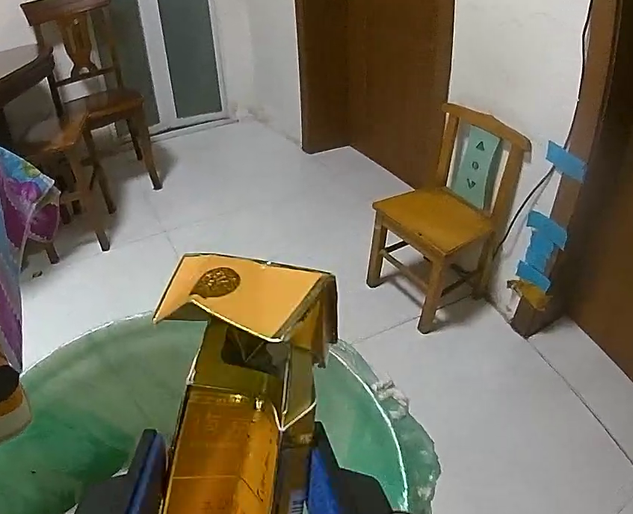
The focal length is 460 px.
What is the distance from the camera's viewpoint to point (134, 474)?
86 mm

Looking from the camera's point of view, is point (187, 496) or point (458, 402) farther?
point (458, 402)

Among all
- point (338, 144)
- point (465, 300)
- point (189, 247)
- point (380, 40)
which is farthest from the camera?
point (338, 144)

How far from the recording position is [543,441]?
0.908m

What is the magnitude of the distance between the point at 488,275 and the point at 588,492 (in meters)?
0.643

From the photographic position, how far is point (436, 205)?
1.183 metres

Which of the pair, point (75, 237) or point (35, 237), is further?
point (75, 237)

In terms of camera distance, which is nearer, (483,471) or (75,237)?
(483,471)

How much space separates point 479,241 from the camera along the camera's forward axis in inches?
42.98

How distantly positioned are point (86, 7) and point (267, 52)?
34.35 inches

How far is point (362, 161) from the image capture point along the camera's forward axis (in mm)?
1979

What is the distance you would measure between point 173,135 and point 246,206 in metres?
0.880

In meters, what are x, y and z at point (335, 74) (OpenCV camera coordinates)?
(0.105, -0.795, 1.891)

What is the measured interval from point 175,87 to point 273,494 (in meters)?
2.445

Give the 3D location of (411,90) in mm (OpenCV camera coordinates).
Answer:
(364, -616, 1598)

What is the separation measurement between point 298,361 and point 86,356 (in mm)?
192

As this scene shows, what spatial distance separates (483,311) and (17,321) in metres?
1.161

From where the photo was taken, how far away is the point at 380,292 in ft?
4.249

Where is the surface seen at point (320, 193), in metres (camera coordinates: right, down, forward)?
(0.021, -0.245, 1.753)

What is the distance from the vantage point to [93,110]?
162.6 centimetres

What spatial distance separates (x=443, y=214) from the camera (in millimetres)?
1144

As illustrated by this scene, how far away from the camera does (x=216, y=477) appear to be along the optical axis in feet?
0.363

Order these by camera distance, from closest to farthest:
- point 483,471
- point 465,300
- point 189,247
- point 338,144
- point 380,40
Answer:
point 483,471
point 465,300
point 189,247
point 380,40
point 338,144
